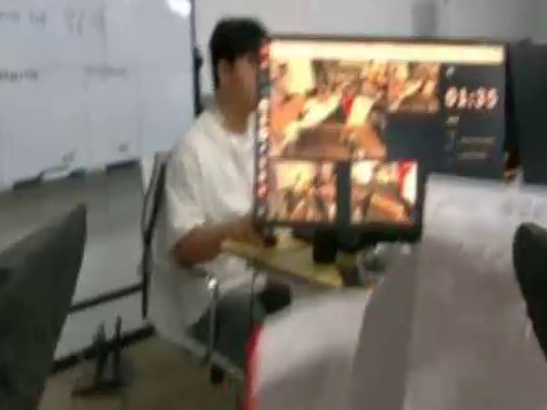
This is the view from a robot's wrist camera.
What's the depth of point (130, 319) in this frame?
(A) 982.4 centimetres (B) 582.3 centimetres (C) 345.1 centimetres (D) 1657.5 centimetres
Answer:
(C)
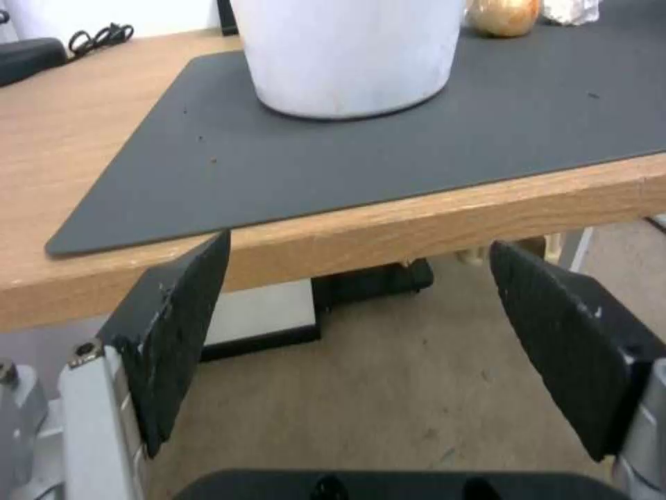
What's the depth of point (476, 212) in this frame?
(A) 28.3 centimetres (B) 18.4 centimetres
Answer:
(B)
